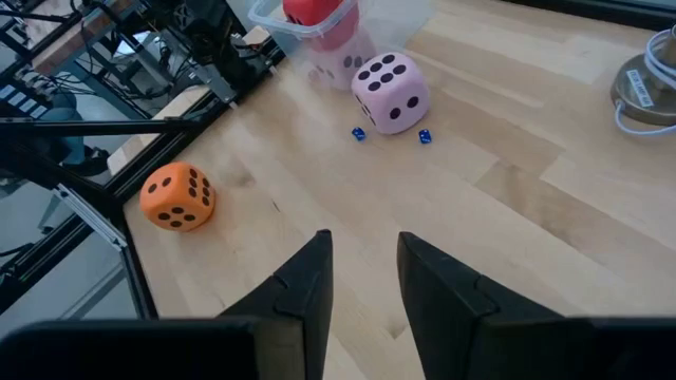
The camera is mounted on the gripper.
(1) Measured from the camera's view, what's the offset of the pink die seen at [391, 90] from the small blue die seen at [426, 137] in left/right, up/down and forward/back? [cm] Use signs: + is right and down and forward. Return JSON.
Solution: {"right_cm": -5.1, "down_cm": -5.5, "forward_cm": -2.8}
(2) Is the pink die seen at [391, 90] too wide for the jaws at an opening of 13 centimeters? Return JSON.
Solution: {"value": false}
